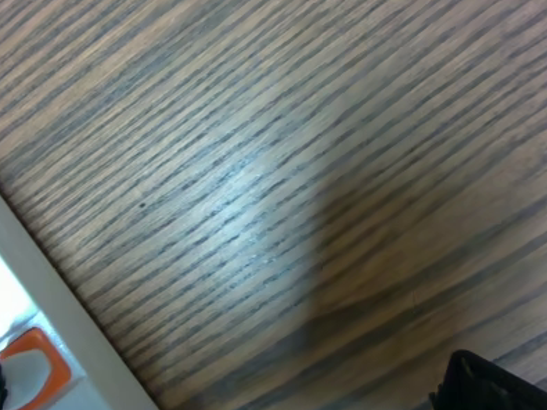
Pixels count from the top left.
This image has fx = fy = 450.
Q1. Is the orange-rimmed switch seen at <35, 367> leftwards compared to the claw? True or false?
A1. true

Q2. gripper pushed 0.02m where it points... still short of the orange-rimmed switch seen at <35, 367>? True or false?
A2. false

